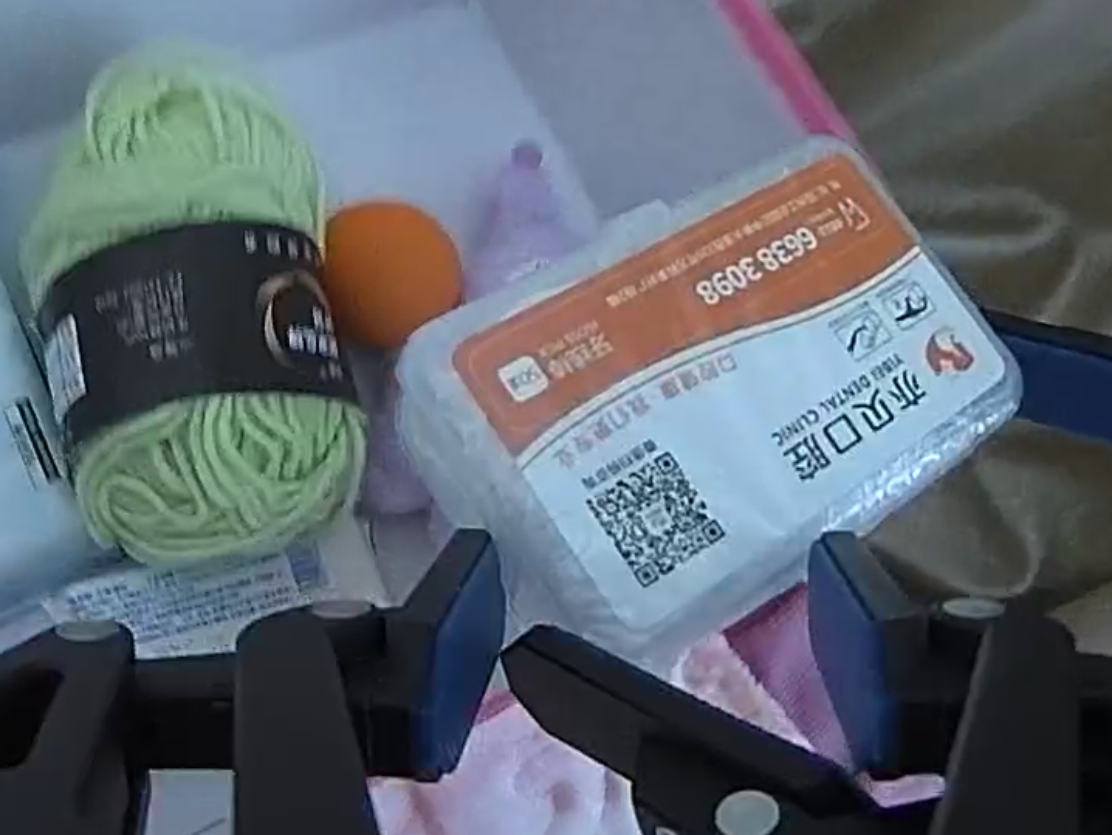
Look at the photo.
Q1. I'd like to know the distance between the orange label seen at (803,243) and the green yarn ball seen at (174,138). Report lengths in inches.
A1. 6.2 in

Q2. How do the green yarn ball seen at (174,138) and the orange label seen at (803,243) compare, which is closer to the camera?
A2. The orange label

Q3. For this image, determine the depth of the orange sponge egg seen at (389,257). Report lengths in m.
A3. 0.305 m

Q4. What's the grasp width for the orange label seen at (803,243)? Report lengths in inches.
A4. 0.7 in

